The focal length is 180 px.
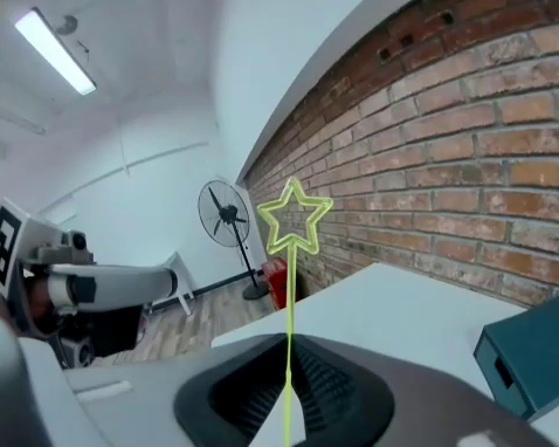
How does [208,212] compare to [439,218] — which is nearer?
[439,218]

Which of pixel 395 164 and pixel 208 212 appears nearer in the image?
pixel 395 164

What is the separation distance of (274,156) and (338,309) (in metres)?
1.107

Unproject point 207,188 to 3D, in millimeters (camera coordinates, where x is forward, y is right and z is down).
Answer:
(1965, -817, -405)

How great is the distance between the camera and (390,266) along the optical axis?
1.692ft

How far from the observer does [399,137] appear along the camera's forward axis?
39.7 centimetres

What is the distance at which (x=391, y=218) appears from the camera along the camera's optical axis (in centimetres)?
48.7

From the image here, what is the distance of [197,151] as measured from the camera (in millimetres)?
2343

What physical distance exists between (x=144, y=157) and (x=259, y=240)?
2.035 m

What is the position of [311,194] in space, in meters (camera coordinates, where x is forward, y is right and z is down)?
(0.912, 0.166, -0.151)

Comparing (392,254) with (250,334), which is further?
(392,254)

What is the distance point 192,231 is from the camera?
2.403 m

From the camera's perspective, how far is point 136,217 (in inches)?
83.99

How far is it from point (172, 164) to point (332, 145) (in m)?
2.371

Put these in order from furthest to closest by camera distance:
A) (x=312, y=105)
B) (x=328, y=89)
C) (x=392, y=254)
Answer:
(x=312, y=105), (x=328, y=89), (x=392, y=254)

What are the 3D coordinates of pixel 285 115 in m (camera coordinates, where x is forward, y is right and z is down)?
(0.802, 0.026, -0.523)

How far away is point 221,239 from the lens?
2.120 metres

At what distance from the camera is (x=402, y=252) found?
46.5 centimetres

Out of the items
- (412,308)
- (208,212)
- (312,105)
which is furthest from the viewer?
(208,212)

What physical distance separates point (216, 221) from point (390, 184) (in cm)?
193.6

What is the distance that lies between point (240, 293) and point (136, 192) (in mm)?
2018

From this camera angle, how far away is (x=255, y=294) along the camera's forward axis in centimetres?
203.1

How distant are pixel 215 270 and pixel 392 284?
2.545 meters
